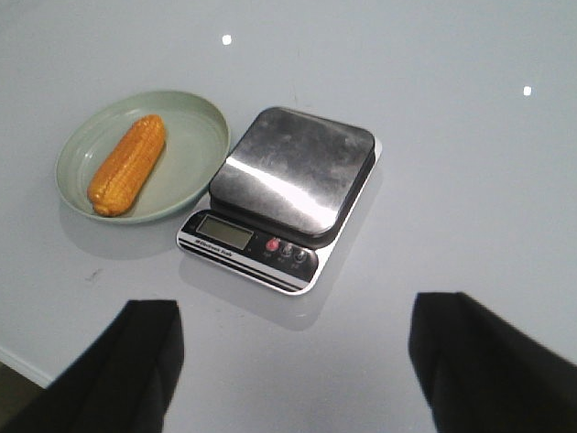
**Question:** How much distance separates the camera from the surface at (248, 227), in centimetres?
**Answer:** 43.0 centimetres, roughly.

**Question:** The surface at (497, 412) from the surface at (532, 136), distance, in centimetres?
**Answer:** About 49.8 centimetres, straight-line.

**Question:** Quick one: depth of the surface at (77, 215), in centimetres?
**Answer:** Estimated at 49.3 centimetres.

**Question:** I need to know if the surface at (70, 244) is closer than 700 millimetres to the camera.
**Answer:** yes

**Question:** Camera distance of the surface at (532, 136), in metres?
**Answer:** Roughly 0.501 metres.

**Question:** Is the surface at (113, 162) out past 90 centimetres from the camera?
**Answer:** no

